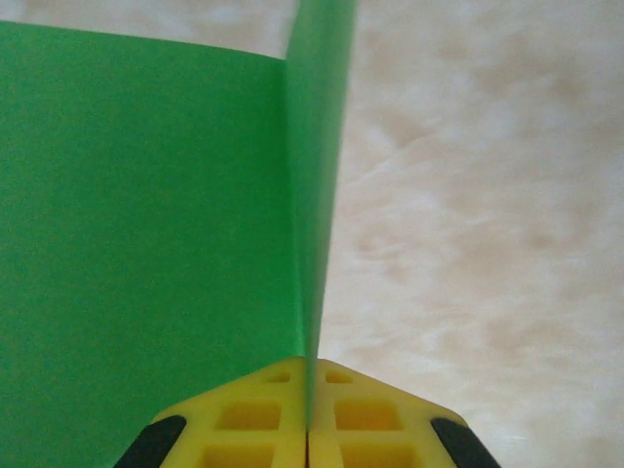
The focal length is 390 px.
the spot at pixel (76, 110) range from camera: 21.9 cm.
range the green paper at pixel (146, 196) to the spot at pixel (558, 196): 31.0 cm.
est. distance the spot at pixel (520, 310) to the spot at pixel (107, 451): 29.5 cm.
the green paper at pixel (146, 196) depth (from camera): 22.6 cm.
